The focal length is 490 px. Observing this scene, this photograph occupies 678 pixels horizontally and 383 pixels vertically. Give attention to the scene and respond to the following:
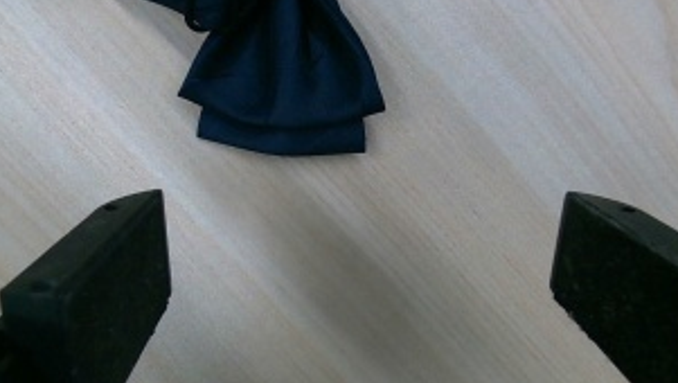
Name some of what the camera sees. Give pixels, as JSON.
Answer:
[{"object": "bow tie", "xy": [282, 73]}]

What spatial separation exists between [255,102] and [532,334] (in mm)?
109

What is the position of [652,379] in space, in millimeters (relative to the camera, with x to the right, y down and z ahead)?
(47, 28, 75)

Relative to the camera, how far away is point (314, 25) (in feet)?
0.432

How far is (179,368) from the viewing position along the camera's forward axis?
14.7cm

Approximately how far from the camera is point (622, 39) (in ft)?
0.483

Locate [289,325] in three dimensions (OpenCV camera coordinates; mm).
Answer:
(-15, 41, 148)

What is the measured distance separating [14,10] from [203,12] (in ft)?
0.206

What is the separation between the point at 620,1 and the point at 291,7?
0.097 metres

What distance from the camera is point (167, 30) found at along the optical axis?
13.8cm

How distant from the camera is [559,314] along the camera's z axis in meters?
0.154

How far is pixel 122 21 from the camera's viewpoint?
0.450 feet

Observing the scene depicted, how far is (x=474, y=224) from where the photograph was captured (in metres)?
0.149

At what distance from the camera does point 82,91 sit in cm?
13.8

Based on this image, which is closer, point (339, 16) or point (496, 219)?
point (339, 16)

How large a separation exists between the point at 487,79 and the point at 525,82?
0.038 ft
